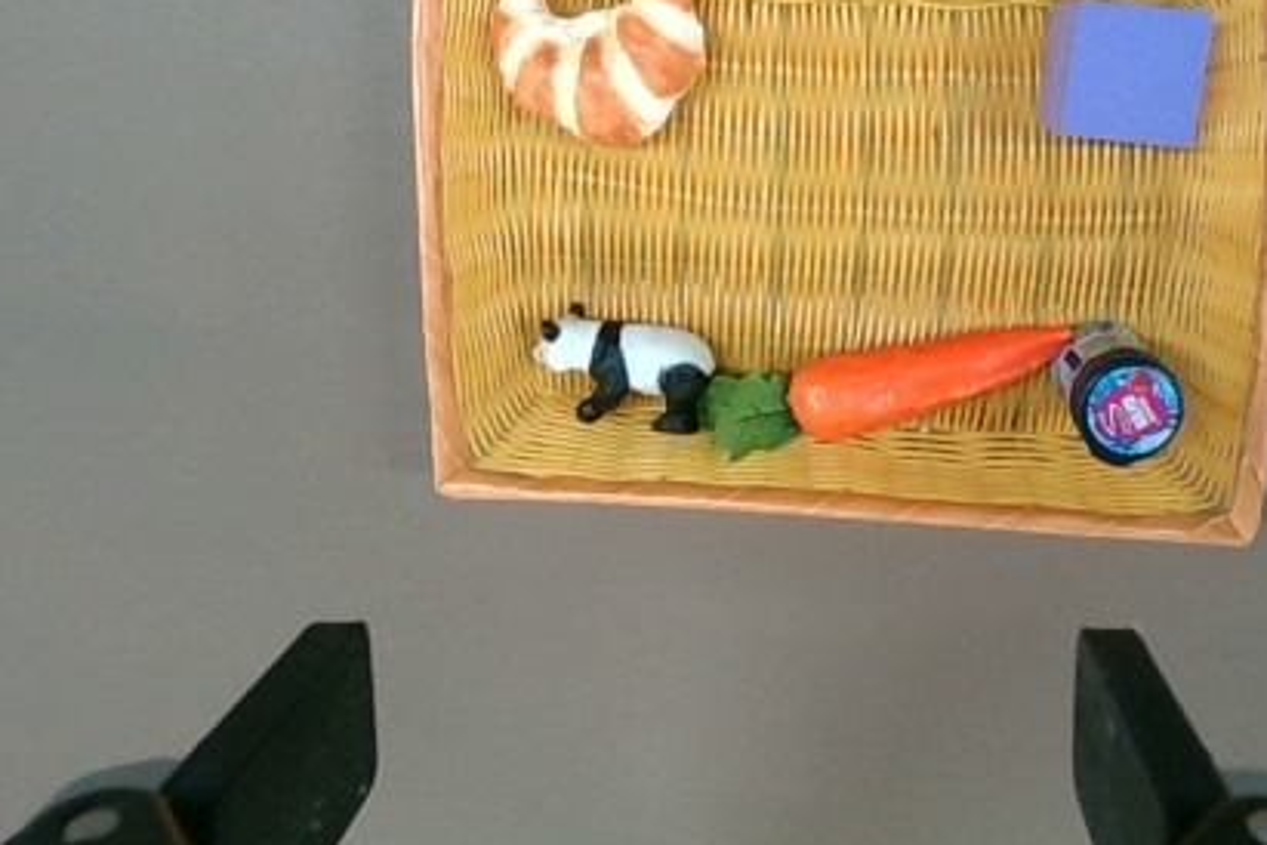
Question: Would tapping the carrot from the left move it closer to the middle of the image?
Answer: No

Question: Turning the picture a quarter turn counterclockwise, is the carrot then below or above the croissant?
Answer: Above

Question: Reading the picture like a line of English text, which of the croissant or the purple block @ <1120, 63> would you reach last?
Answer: The purple block

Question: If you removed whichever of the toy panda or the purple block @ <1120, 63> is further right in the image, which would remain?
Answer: The toy panda

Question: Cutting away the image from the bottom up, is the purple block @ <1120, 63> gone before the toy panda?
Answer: No

